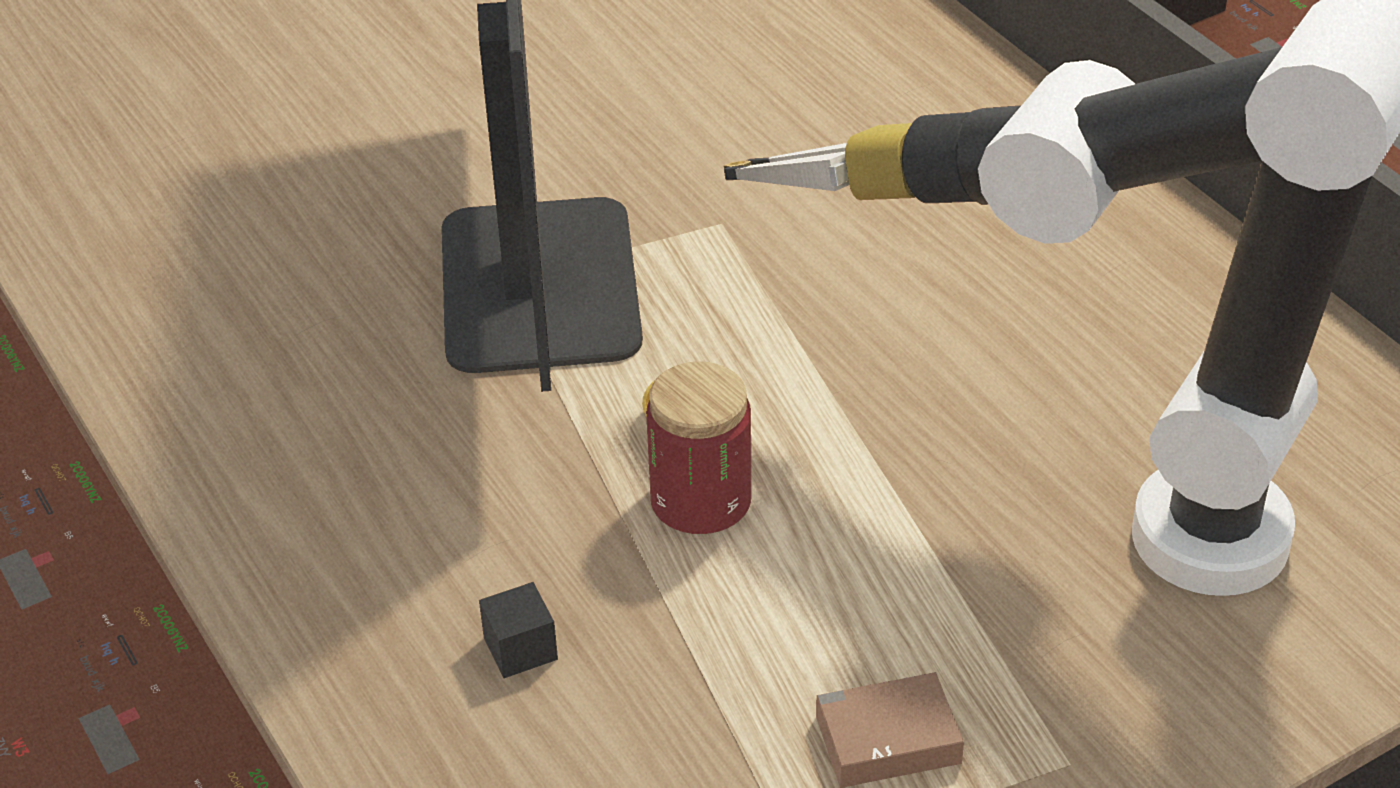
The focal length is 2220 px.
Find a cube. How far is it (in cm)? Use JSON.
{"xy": [518, 629], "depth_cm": 162.4}
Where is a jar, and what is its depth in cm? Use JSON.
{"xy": [699, 447], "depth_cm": 167.5}
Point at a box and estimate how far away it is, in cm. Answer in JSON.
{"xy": [889, 729], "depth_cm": 157.1}
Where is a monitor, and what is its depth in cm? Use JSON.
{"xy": [569, 241], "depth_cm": 200.0}
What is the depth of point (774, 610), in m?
1.688
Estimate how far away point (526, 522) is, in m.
1.763
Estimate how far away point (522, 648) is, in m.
1.633
